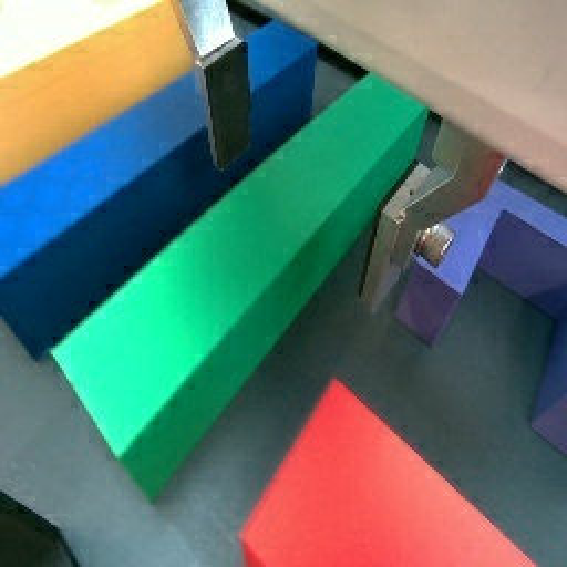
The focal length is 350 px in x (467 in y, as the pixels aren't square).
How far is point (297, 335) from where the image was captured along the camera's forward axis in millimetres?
157

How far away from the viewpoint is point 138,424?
0.098 m

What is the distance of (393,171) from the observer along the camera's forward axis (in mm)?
189

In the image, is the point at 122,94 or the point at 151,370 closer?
the point at 151,370

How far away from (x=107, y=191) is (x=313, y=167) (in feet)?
0.292

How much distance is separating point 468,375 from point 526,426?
25mm

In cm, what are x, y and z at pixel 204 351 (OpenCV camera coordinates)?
(-2.3, 1.6, 11.0)

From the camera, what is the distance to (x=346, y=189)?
0.494 ft

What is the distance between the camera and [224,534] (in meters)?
0.118

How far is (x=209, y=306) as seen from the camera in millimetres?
118

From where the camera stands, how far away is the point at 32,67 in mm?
160

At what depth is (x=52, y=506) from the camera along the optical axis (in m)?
0.120

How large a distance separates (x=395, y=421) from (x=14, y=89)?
0.202 metres

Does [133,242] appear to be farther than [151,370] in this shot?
Yes

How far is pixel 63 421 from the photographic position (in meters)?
0.134

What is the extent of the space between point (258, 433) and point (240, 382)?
0.055 feet

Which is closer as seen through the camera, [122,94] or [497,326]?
[497,326]

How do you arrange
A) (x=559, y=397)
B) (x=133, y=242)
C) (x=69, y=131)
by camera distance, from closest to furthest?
(x=559, y=397)
(x=133, y=242)
(x=69, y=131)

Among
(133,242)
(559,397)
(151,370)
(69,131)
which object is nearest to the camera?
(151,370)

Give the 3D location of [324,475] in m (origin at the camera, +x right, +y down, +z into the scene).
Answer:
(0.009, 0.027, 0.063)

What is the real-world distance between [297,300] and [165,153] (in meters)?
0.078

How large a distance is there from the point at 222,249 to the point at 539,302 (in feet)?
0.508

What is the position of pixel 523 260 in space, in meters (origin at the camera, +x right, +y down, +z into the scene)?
(0.118, -0.008, 0.164)
